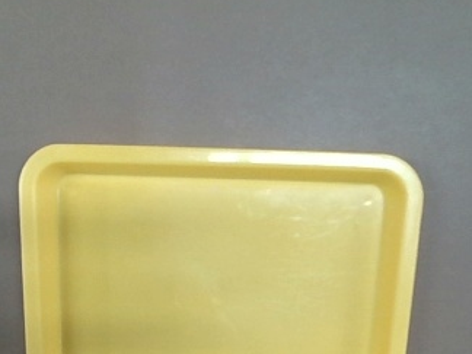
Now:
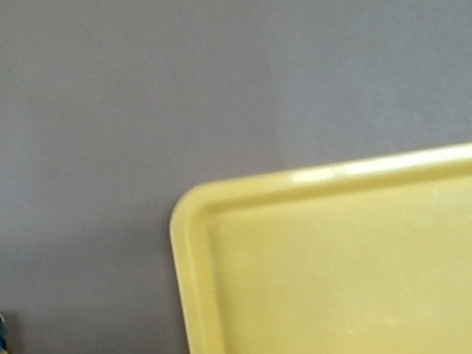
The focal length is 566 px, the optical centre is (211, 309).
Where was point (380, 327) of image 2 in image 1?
[205, 305]
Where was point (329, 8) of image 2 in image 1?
[197, 4]
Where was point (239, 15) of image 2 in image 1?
out of view
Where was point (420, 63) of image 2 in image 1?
[269, 72]
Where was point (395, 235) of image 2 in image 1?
[228, 223]
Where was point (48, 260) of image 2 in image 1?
out of view
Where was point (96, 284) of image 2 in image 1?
out of view
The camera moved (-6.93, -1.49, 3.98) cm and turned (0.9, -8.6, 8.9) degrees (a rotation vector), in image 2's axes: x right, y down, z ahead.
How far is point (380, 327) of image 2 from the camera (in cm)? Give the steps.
Same point in image 1: (205, 305)
Lens distortion: small
Without the rotation = (205, 305) rotated by (-0.9, 8.6, -8.9) degrees = (290, 308)
Shift in x = 290 - 380 = -90 px
Pixels from centre = 290 - 211 = 79 px
Depth = (focal length × move right - pixels from centre × move ahead) / shift = (566 × (-6.93) - 79 × 3.98) / (-90) = (-3922.38 - 314.42) / (-90) = -4236.8 / (-90) = 47.1 cm
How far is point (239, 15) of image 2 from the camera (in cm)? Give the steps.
Same point in image 1: out of view, so can't triangulate
Estimated depth ≈ 42.7 cm
